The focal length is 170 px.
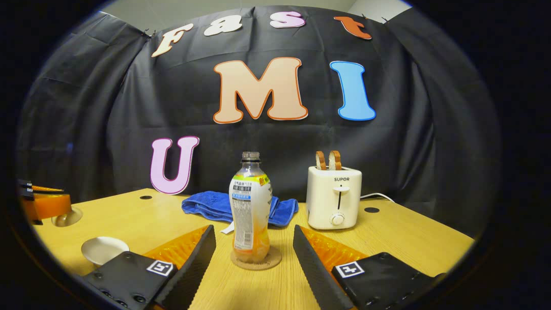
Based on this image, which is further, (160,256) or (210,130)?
(210,130)

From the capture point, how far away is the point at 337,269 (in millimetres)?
66

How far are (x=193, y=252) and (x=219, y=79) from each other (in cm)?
74.0

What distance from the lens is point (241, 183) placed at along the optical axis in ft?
0.71

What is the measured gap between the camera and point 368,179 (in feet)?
1.90

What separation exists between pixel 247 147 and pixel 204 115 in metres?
0.26

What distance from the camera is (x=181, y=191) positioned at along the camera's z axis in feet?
2.09

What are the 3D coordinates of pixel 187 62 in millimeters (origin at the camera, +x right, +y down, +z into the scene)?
(-455, -577, 642)

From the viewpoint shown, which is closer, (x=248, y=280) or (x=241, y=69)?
(x=248, y=280)

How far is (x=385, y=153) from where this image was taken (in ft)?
1.82

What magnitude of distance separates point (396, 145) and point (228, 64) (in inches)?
33.10

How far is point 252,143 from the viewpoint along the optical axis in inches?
24.83

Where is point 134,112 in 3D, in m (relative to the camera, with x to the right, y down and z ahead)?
(-0.862, -0.312, 0.678)

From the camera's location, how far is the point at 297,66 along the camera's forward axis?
1.931 ft

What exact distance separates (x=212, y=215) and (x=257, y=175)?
0.32 meters

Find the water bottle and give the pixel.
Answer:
(250, 209)

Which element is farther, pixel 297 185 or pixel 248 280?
pixel 297 185

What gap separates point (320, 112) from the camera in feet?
1.94
